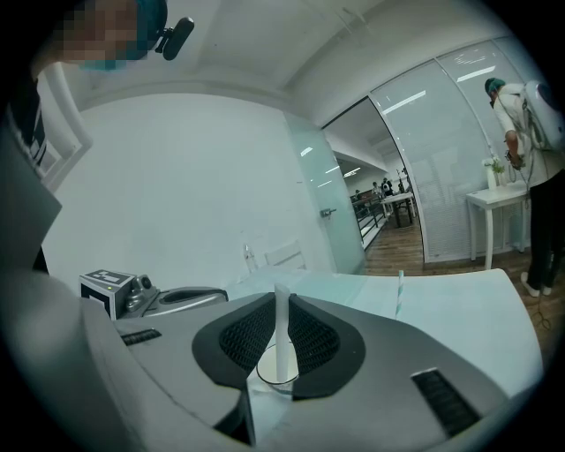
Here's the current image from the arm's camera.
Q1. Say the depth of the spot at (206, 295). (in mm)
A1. The depth is 152 mm.

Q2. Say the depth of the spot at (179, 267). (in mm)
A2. The depth is 659 mm.

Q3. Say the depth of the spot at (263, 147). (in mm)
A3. The depth is 1175 mm.

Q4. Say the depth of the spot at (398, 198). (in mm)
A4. The depth is 2577 mm.

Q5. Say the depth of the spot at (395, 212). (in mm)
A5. The depth is 2798 mm.

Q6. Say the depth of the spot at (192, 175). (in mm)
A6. The depth is 782 mm.

